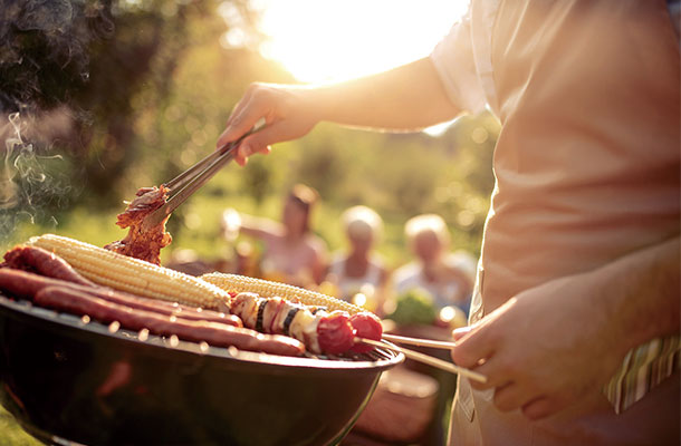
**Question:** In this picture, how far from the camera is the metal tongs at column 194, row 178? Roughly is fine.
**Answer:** It's roughly 80 cm from the lens.

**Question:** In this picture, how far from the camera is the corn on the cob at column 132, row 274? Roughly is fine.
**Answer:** It's roughly 72 cm from the lens.

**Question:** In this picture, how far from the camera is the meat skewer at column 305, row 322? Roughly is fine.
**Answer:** It's roughly 67 cm from the lens.

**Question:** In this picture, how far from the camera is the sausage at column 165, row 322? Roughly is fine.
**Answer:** It's roughly 59 cm from the lens.

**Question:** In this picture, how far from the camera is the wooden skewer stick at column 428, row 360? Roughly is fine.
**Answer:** It's roughly 58 cm from the lens.

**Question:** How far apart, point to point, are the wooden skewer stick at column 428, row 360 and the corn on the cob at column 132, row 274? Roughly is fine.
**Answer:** roughly 31 cm

